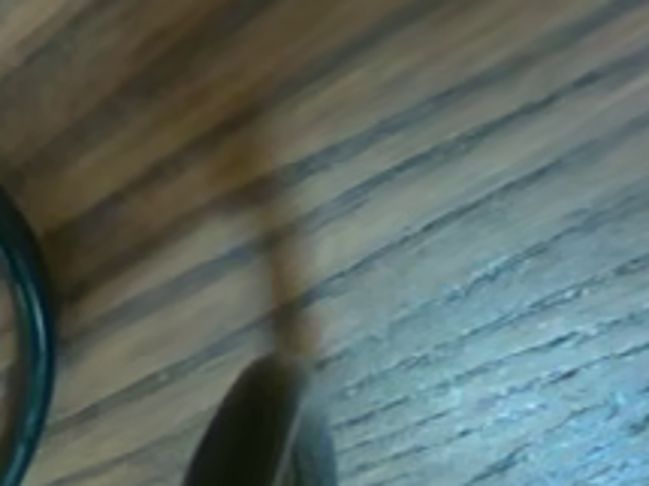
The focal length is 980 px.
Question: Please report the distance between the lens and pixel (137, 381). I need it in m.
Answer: About 0.116 m.

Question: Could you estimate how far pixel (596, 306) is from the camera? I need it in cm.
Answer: Estimated at 11.0 cm.

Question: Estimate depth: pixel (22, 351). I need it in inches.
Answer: Somewhere near 4.4 in.

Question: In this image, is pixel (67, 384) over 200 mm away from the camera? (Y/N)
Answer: N.

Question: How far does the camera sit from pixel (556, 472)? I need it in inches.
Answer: 4.7 in from the camera.

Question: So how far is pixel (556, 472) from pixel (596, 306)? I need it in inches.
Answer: It comes to 0.8 in.

